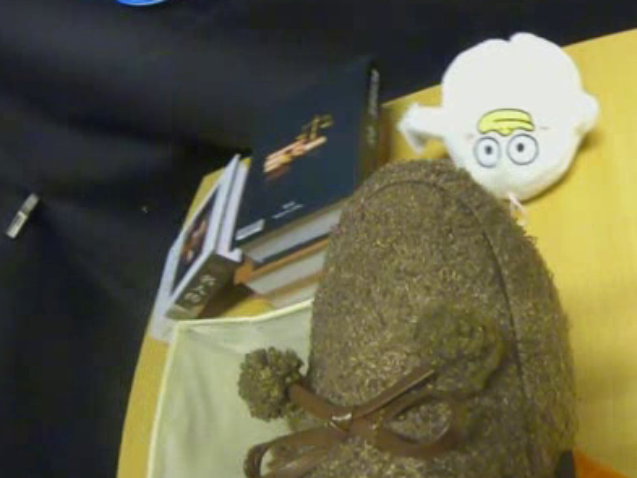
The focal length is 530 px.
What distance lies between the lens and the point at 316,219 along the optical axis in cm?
52.8

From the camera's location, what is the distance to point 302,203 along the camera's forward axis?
1.778ft

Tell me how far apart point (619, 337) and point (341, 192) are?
297 mm

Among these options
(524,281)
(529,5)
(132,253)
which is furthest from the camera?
(132,253)

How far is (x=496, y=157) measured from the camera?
0.478m

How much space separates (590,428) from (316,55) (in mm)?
753

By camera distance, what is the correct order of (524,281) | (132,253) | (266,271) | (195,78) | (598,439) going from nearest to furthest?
(524,281), (598,439), (266,271), (195,78), (132,253)

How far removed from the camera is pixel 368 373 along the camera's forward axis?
0.434 ft

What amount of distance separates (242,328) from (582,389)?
281mm

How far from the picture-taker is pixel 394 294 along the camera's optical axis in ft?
0.465

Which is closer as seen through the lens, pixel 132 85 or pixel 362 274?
pixel 362 274

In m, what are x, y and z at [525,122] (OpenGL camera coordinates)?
(0.189, 0.129, -0.463)

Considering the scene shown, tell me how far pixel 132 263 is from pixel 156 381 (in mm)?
540

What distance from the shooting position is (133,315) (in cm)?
127.4

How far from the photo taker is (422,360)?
126mm

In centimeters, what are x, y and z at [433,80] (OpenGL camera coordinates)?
(17.6, 30.5, -84.3)

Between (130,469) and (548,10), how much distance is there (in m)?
1.038

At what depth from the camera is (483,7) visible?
715 mm

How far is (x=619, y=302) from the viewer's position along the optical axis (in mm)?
388

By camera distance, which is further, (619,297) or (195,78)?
(195,78)

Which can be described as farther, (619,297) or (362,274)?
(619,297)

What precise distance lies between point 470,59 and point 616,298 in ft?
1.104

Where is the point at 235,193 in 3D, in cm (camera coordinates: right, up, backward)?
(-10.8, 6.4, -67.6)
